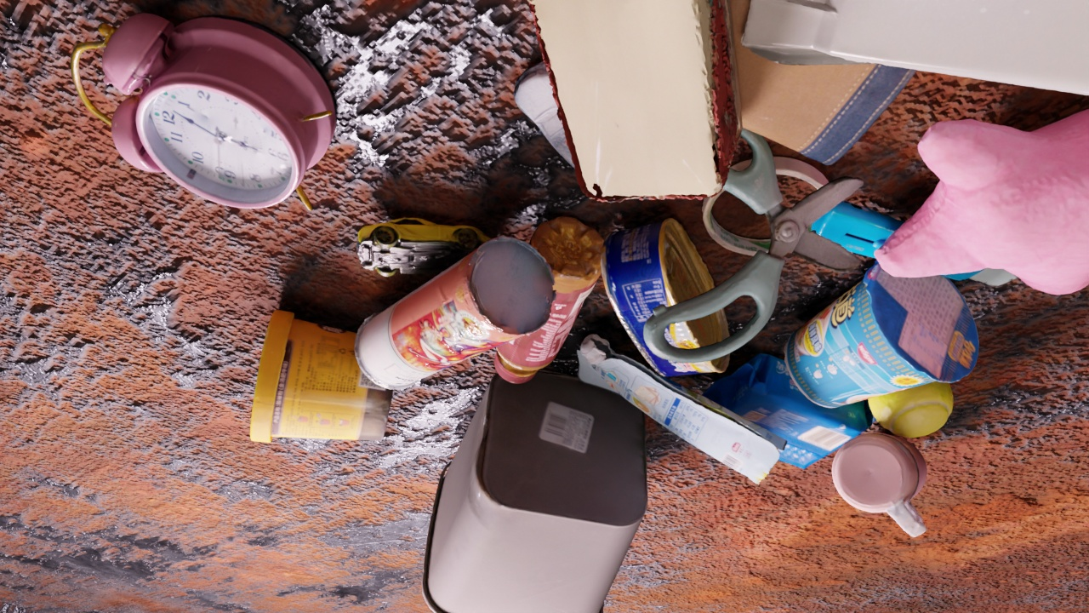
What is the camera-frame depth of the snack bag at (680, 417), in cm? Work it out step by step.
Edge pixels: (578, 349), (774, 464)
Physical size across the line of sight ≈ 19.5 cm
Apparent size = √((774 − 578)² + (464 − 349)²) = 227 px
Focal length ≈ 780 px
Distance from the camera = focal length × physical size / apparent size = 780 × 19.5 / 227 = 67.0 cm
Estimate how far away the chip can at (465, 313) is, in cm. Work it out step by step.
Edge pixels: (355, 355), (551, 269)
Physical size across the line of sight ≈ 16.6 cm
Apparent size = √((551 − 355)² + (355 − 269)²) = 214 px
Distance from the camera = focal length × physical size / apparent size = 780 × 16.6 / 214 = 60.5 cm
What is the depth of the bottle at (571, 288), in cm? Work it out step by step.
Edge pixels: (571, 217), (519, 383)
Physical size across the line of sight ≈ 14.0 cm
Apparent size = √((571 − 519)² + (383 − 217)²) = 174 px
Distance from the camera = focal length × physical size / apparent size = 780 × 14.0 / 174 = 62.8 cm
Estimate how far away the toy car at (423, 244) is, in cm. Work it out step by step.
Edge pixels: (357, 251), (489, 238)
Physical size across the line of sight ≈ 10.2 cm
Apparent size = √((489 − 357)² + (251 − 238)²) = 133 px
Distance from the camera = focal length × physical size / apparent size = 780 × 10.2 / 133 = 59.8 cm
